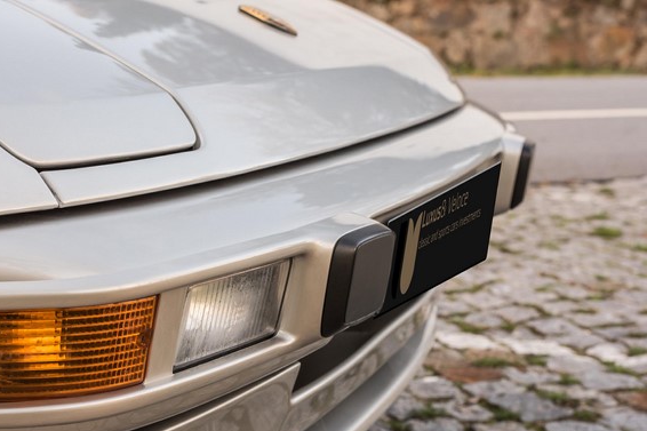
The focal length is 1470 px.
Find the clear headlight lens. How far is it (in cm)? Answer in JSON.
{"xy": [231, 313], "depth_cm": 115.2}
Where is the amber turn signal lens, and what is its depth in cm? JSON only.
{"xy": [55, 351], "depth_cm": 106.9}
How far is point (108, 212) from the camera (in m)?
1.123
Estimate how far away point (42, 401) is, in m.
1.077
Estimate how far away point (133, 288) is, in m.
1.059
